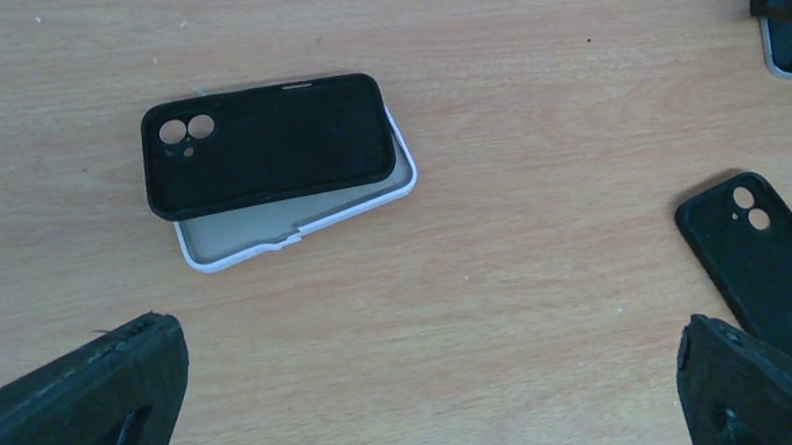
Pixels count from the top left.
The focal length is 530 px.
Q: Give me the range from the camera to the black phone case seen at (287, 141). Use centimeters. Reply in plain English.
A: It's about 34.0 cm away.
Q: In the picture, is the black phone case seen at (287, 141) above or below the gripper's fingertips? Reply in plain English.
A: In the picture, the black phone case seen at (287, 141) is above the gripper's fingertips.
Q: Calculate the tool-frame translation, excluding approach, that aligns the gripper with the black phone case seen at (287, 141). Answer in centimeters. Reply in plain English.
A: Shift 9.5 cm to the left and 6.7 cm down.
